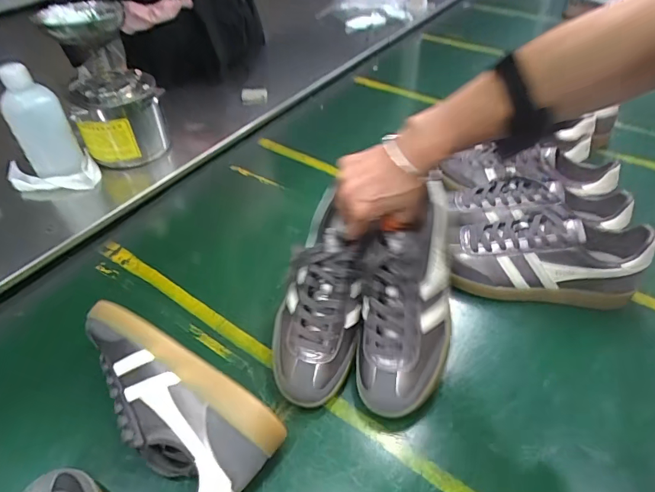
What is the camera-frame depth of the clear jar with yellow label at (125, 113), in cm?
74.4
